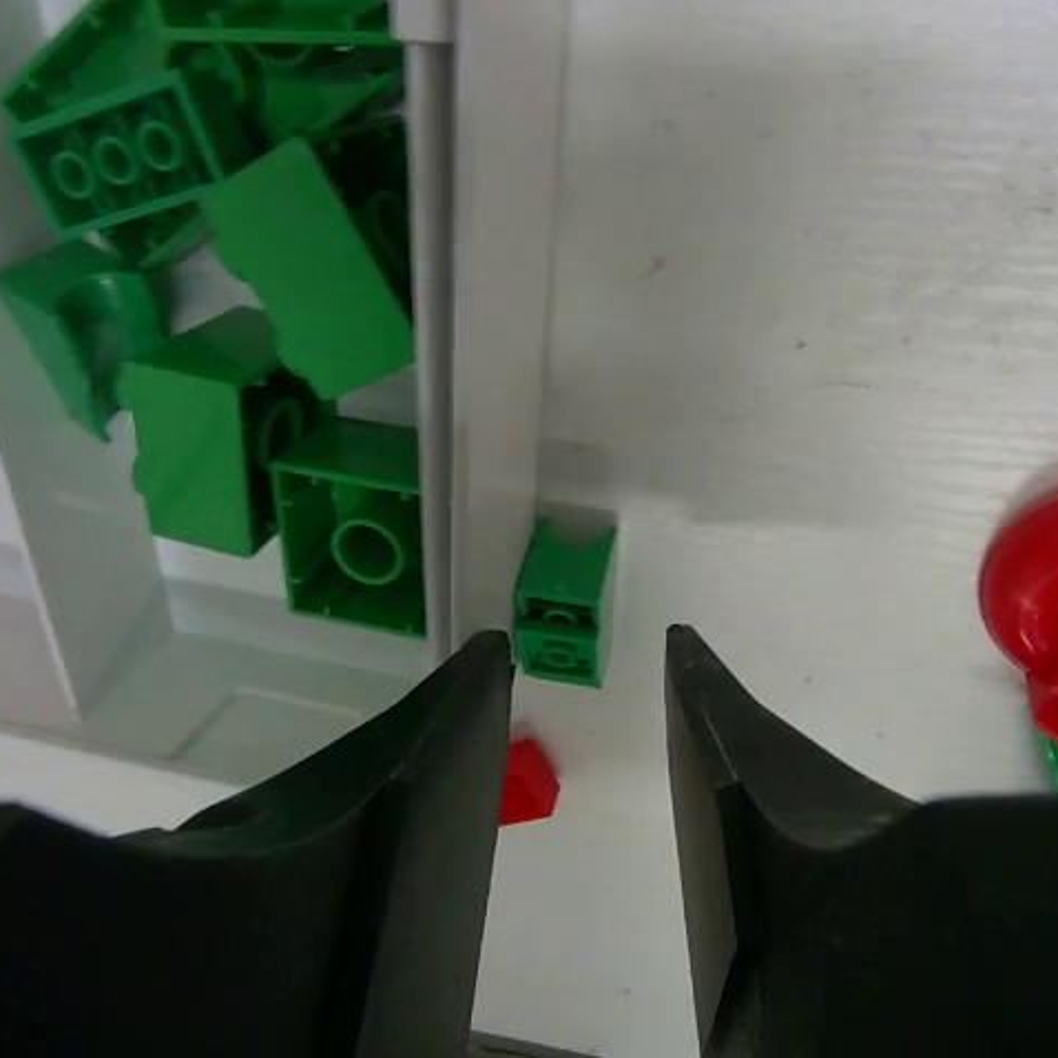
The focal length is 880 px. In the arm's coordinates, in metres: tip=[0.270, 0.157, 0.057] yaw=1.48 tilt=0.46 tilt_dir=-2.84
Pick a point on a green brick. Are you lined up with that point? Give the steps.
Green brick: at (133, 151)
Where the gripper would land: (605, 599)
Error right in the image ≈ -0.065 m
Error up in the image ≈ 0.078 m
Image right, in the arm's axes = (cos(yaw), sin(yaw)) = (cos(1.48), sin(1.48)) = (0.091, 0.996)
Image up, in the arm's axes = (-sin(yaw), cos(yaw)) = (-0.996, 0.091)
Move = error right · image right + error up · image up = -0.065 · (0.091, 0.996) + 0.078 · (-0.996, 0.091) = (-0.084, -0.058) m
Goal = tip + move = (0.270, 0.157) + (-0.084, -0.058) = (0.186, 0.099) m
Length of the move = √((-0.084)² + (-0.058)²) = 0.102 m
Lined up (within 0.02 m)? 0.102 ≥ 0.02, so no
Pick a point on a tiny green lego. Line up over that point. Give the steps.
Tiny green lego: at (350, 481)
Where the gripper would land: (605, 599)
Error right in the image ≈ -0.038 m
Error up in the image ≈ 0.029 m
Image right, in the arm's axes = (cos(yaw), sin(yaw)) = (cos(1.48), sin(1.48)) = (0.091, 0.996)
Image up, in the arm's axes = (-sin(yaw), cos(yaw)) = (-0.996, 0.091)
Move = error right · image right + error up · image up = -0.038 · (0.091, 0.996) + 0.029 · (-0.996, 0.091) = (-0.032, -0.035) m
Goal = tip + move = (0.270, 0.157) + (-0.032, -0.035) = (0.238, 0.122) m
Length of the move = √((-0.032)² + (-0.035)²) = 0.047 m
Lined up to begin with (within 0.02 m)? 0.047 ≥ 0.02, so no
